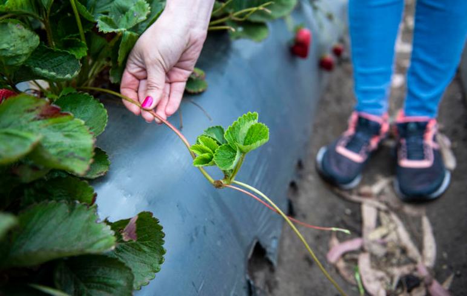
Operator: Is the ripe strawberry at (302, 43) located more distant from the camera compared to the green strawberry leaf at (140, 246)? Reply YES or NO.
Robot: YES
Operator: How far is pixel (340, 116) from the shoe sole at (429, 196)? Answer in centimetres. Answer in a sentence.
Robot: That's roughly 29.7 centimeters.
Operator: What is the distance between the camera and the sneaker at (419, 160)? Answer in centimetres. Tell me briefly.
Robot: Close to 111.8 centimeters.
Operator: What's the camera's distance to the dry fallen leaf at (428, 243)? Answer in centimetres. Tell me briefly.
Robot: Estimated at 104.0 centimeters.
Operator: For the shoe sole at (429, 196) and pixel (195, 29), how much farther from the camera is the first? Answer in centimetres. Answer in a sentence.
Robot: That's about 24.8 centimeters.
Operator: Straight-line distance, the dry fallen leaf at (428, 243) to the sneaker at (419, 160)? Answer in centimetres. Answer in a sentence.
Robot: That's roughly 15.7 centimeters.
Operator: Need depth of pixel (340, 116) from the camera. Answer in centimetres. Tell me briefly.
Robot: Roughly 132.0 centimeters from the viewpoint.
Operator: Range to pixel (456, 11)? Answer in centimetres. Tell me briefly.
Robot: Roughly 101.6 centimeters from the viewpoint.
